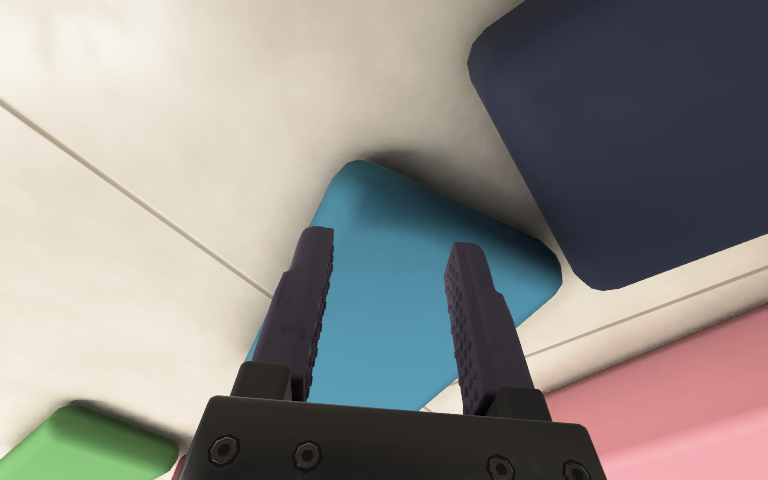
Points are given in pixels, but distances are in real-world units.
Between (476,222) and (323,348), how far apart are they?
105 millimetres

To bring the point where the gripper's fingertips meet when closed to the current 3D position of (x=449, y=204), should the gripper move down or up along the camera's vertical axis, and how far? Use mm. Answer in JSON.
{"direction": "up", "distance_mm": 20}

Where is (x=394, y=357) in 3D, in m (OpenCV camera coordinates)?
(0.006, 0.064, 0.203)

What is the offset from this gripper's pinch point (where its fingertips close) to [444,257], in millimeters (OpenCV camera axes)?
(23, 3, 27)

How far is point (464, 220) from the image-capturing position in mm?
159

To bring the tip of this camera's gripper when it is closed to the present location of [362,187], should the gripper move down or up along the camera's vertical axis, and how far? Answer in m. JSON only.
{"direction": "up", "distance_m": 0.025}

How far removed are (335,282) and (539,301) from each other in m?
0.095

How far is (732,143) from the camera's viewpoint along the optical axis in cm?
10.8

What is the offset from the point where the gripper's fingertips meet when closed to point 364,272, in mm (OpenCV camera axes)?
(-11, 10, 33)

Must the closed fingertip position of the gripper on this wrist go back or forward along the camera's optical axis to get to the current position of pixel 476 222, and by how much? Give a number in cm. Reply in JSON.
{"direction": "forward", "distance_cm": 3.2}

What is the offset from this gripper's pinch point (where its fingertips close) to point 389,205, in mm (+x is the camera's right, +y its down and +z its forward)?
(0, -18, 16)

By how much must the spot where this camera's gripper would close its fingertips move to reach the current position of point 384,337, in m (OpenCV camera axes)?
(-0.002, 0.046, 0.062)

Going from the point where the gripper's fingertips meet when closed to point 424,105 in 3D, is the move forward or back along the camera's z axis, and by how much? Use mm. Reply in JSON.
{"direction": "forward", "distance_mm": 22}

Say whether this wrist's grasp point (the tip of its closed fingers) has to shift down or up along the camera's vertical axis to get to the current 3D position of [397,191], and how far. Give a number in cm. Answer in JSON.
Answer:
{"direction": "up", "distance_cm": 2.4}

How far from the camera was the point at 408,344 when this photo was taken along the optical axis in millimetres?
195

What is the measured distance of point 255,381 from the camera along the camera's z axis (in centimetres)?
7.6

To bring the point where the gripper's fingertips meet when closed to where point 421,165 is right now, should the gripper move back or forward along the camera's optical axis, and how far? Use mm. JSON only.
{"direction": "forward", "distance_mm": 39}

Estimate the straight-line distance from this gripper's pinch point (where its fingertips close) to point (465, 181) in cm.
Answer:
6.5

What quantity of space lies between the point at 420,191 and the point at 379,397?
0.139 m

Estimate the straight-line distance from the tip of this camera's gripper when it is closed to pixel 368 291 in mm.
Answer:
46
